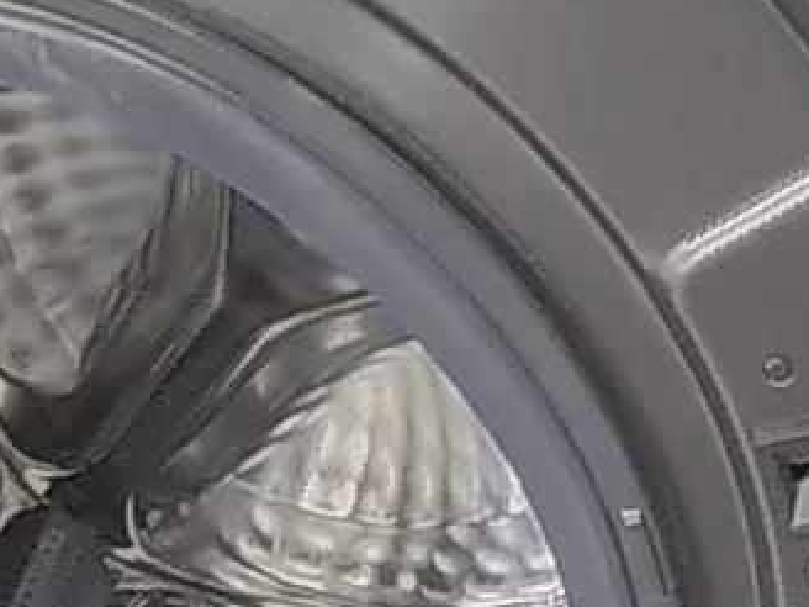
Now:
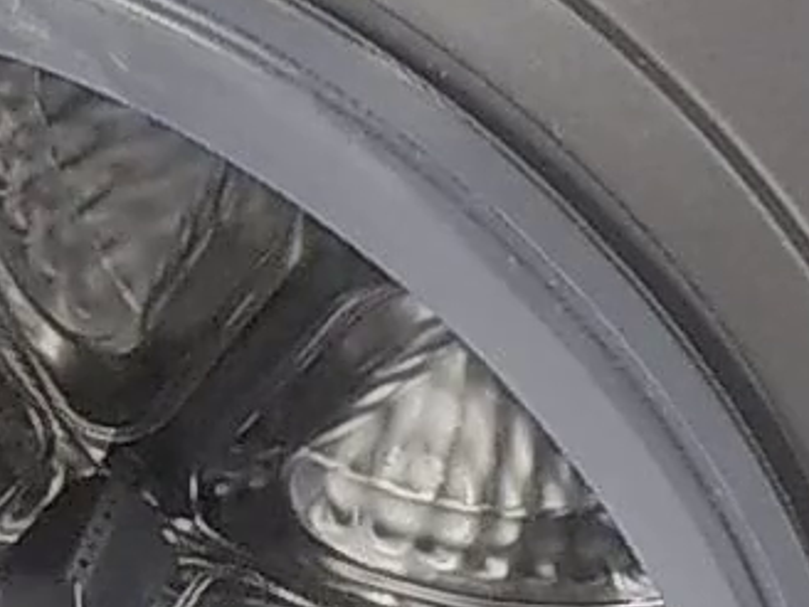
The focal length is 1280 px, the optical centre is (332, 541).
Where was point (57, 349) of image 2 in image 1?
[2, 393]
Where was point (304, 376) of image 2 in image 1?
[224, 408]
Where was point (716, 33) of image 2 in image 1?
[514, 63]
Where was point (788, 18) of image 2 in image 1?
[559, 50]
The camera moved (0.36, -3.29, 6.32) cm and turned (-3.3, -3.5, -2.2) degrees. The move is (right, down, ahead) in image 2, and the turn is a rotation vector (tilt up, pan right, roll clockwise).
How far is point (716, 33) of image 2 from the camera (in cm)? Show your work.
Same point in image 1: (514, 63)
Lens distortion: too large to triangulate
Depth by eye ≈ 12.8 cm
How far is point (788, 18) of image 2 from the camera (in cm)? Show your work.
Same point in image 1: (559, 50)
Lens distortion: too large to triangulate
Depth by eye ≈ 12.3 cm
